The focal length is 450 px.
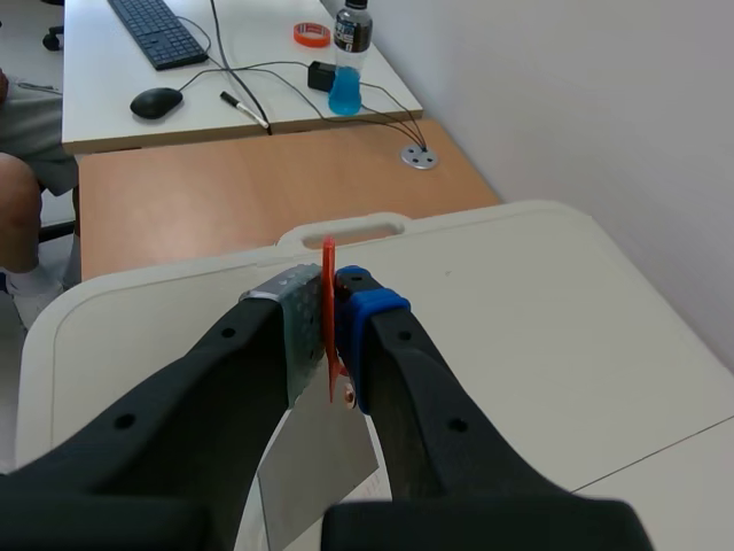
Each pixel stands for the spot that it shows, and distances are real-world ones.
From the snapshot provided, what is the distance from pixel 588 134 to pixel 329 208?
1.349ft

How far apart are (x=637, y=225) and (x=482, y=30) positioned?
442 millimetres

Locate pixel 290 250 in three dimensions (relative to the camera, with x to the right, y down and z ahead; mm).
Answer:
(-75, -20, 408)

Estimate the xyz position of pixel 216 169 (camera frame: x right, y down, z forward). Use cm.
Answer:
(-27.4, -18.0, 77.9)

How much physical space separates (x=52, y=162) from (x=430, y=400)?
4.157 feet

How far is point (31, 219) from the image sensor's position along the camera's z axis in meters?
0.897

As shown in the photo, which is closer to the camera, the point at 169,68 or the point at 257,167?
the point at 257,167

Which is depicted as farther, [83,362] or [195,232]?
[195,232]

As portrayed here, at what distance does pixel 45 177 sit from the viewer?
1057mm

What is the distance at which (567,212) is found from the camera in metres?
0.502

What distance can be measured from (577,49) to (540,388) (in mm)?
501

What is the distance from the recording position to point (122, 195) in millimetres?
709

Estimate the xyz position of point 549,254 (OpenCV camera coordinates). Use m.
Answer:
(0.180, -0.019, 0.458)

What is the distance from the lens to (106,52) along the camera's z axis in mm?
936

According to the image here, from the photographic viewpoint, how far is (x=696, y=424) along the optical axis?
0.360 metres

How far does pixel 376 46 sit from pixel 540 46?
23.25 inches

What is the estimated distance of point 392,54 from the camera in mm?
1092

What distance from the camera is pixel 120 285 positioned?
356mm

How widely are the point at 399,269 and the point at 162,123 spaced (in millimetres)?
637

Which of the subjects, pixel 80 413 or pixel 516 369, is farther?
pixel 516 369

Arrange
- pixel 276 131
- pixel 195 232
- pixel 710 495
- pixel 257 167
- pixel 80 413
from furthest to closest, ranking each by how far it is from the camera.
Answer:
pixel 276 131, pixel 257 167, pixel 195 232, pixel 710 495, pixel 80 413

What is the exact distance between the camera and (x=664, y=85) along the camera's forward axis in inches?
20.54

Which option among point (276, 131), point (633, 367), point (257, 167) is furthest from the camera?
point (276, 131)
